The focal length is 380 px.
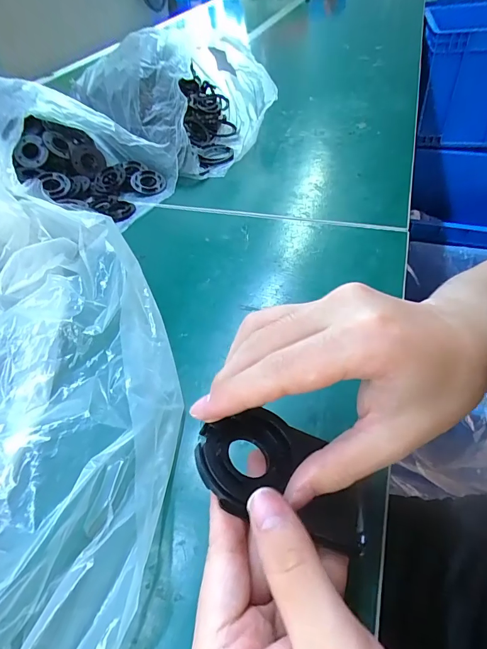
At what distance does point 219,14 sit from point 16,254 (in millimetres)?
1867

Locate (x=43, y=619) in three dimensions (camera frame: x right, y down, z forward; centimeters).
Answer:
(-9.2, 13.5, 17.4)

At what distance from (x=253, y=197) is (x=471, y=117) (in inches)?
38.59

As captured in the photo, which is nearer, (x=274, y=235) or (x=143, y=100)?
(x=274, y=235)

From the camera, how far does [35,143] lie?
0.49 metres

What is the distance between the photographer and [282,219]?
0.42 meters

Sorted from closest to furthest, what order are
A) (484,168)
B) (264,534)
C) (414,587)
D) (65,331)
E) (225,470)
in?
(264,534) < (225,470) < (65,331) < (414,587) < (484,168)

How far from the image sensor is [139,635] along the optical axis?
0.18 meters

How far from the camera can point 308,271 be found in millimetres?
361

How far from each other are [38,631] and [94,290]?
235 millimetres

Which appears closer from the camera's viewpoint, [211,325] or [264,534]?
[264,534]

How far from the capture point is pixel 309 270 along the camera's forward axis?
0.36m

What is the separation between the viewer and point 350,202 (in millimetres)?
434

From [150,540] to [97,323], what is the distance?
0.16 meters

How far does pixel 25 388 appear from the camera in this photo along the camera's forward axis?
10.55 inches

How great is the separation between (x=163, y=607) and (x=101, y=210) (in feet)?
1.30

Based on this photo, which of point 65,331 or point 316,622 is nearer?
point 316,622

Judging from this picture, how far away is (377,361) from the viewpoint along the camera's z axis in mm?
145

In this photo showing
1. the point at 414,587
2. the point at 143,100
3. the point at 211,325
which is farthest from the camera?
the point at 143,100

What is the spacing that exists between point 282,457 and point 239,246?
0.822 ft

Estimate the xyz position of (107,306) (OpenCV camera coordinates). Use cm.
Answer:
(-11.4, -1.5, 31.9)

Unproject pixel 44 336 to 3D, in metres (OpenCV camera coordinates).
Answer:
(-0.149, 0.009, 0.285)

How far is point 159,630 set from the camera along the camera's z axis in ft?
0.60
